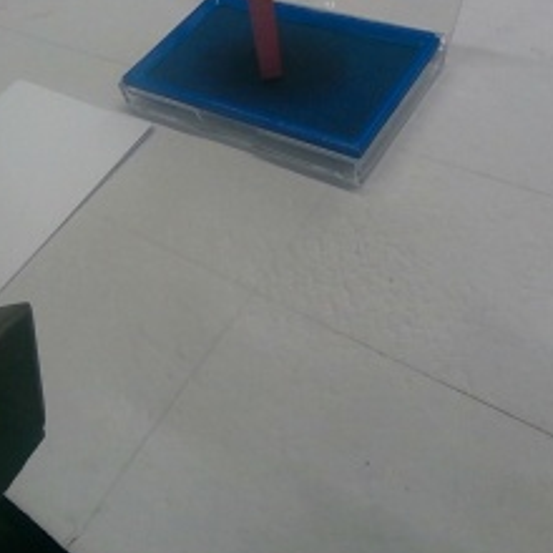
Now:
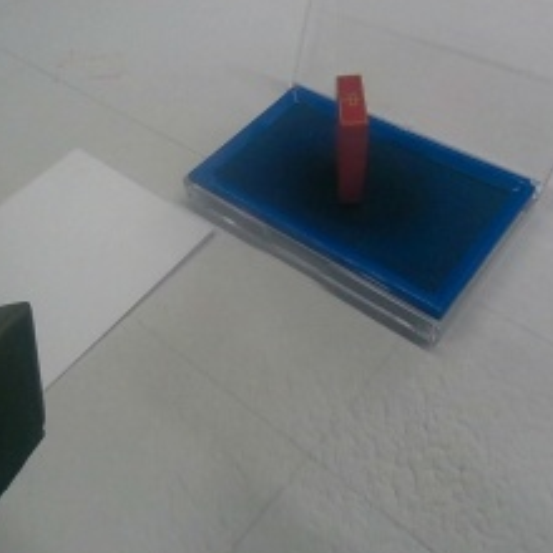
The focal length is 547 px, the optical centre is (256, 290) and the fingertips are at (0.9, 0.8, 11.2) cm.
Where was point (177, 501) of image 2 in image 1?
[139, 346]
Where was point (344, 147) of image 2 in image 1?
[258, 30]
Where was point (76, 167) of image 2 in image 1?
[18, 95]
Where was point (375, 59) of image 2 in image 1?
out of view
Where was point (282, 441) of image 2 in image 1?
[229, 284]
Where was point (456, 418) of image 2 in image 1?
[383, 241]
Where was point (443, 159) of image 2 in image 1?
[356, 30]
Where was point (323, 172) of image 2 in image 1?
[246, 57]
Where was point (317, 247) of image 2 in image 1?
[246, 119]
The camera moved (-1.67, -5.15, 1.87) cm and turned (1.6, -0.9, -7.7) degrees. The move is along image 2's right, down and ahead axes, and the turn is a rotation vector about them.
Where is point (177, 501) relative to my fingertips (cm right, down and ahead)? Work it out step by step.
Same point in image 1: (139, 346)
Lens distortion: small
Corrected for the turn = (139, 346) rotated by (-1.6, 0.9, 7.7) degrees = (140, 346)
Disparity in y = 346 - 501 = -155 px
Pixels from centre = 346 - 290 = 56 px
Depth = (focal length * move down - pixels from centre * move ahead) / disparity = (547 * (-5.15) - 56 * 1.87) / (-155) = (-2817.05 - 104.72) / (-155) = -2921.77 / (-155) = 18.9 cm
Right of the camera = (x - centre x) * depth / focal length = (177 - 256) * 18.9 / 547 = -2.7 cm
Down from the camera = (y - centre y) * depth / focal length = (501 - 290) * 18.9 / 547 = 7.3 cm
Offset = (right, down, depth) - fingertips = (-2.7, 7.3, 18.9) - (0.9, 0.8, 11.2) = (-3.6, 6.5, 7.7) cm
Between the fingers? no
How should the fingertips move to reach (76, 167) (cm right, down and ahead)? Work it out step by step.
Same point in image 1: (18, 95)
Lens distortion: small
Corrected for the turn = (18, 95) rotated by (-1.6, 0.9, 7.7) degrees = (57, 84)
Disparity in y = 84 - 167 = -83 px
Pixels from centre = 84 - 290 = -206 px
Depth = (focal length * move down - pixels from centre * move ahead) / disparity = (547 * (-5.15) - (-206) * 1.87) / (-83) = (-2817.05 - (-385.22)) / (-83) = -2431.83 / (-83) = 29.3 cm
Right of the camera = (x - centre x) * depth / focal length = (76 - 256) * 29.3 / 547 = -9.6 cm
Down from the camera = (y - centre y) * depth / focal length = (167 - 290) * 29.3 / 547 = -6.6 cm
Offset = (right, down, depth) - fingertips = (-9.6, -6.6, 29.3) - (0.9, 0.8, 11.2) = (-10.5, -7.4, 18.1) cm
Between the fingers? no
